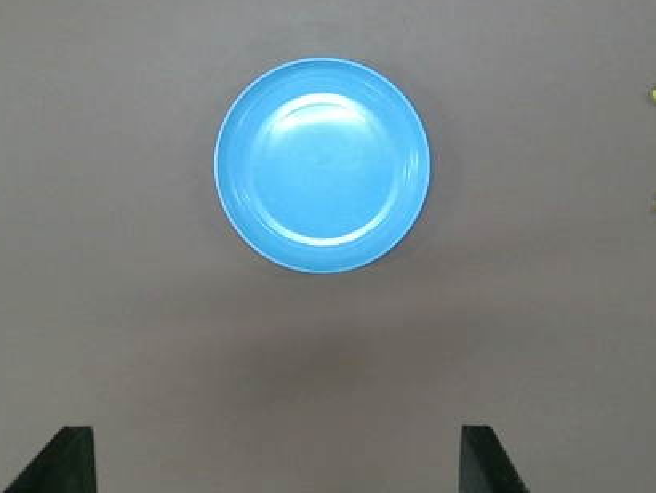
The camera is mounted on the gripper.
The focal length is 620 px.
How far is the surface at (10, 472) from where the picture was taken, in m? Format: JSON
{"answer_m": 0.644}

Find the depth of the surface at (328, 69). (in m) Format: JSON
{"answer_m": 0.556}

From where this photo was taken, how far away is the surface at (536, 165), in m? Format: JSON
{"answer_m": 0.585}

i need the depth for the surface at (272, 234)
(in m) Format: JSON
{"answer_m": 0.587}

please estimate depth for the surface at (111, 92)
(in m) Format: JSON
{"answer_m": 0.576}

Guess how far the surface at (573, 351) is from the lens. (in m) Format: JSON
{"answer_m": 0.616}

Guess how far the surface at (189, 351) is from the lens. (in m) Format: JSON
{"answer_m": 0.620}

